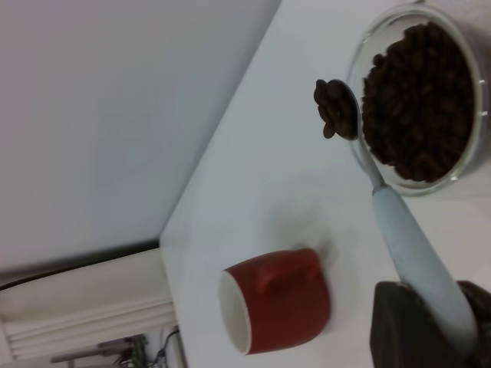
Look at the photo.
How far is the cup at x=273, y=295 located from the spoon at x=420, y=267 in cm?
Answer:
30.8 cm
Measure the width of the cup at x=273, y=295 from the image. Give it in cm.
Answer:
10.8 cm
